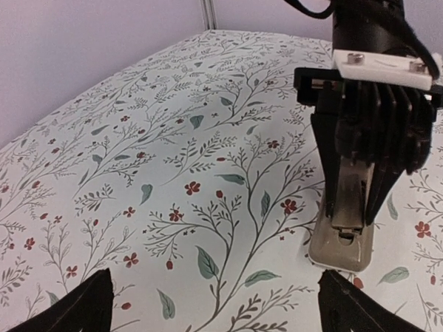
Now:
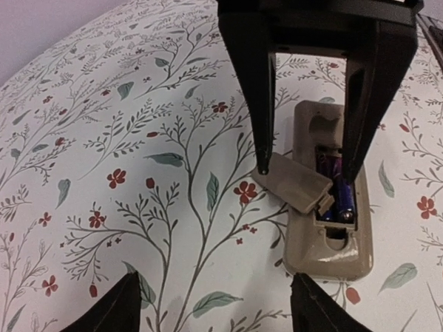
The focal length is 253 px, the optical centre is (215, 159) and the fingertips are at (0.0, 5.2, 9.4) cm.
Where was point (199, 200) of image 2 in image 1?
[255, 208]
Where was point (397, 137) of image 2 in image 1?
[406, 177]
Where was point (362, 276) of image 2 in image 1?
[363, 270]
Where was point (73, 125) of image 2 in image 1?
[152, 143]
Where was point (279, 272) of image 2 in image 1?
[307, 261]
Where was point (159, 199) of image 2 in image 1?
[226, 205]
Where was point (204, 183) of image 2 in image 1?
[259, 197]
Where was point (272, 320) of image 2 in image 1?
[300, 293]
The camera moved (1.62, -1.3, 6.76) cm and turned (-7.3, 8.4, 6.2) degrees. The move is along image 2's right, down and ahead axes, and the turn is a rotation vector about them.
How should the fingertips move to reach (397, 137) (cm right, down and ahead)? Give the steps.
Match in image 1: (406, 177)
Lens distortion: too large to triangulate
Depth ≈ 17.3 cm
Right of the camera ≈ 15.2 cm
Down from the camera ≈ -1.8 cm
From the fingertips = (right, down, depth) - fingertips = (15.2, -1.8, 17.3) - (0.0, 5.2, 9.4) = (15.2, -7.0, 7.9) cm
Would closing now pinch that exact spot? no
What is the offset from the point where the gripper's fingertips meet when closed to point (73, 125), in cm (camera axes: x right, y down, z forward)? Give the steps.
Match in image 1: (152, 143)
Lens distortion: too large to triangulate
Depth ≈ 23.0 cm
Right of the camera ≈ -14.5 cm
Down from the camera ≈ -3.5 cm
From the fingertips = (right, down, depth) - fingertips = (-14.5, -3.5, 23.0) - (0.0, 5.2, 9.4) = (-14.5, -8.7, 13.6) cm
Would closing now pinch that exact spot? no
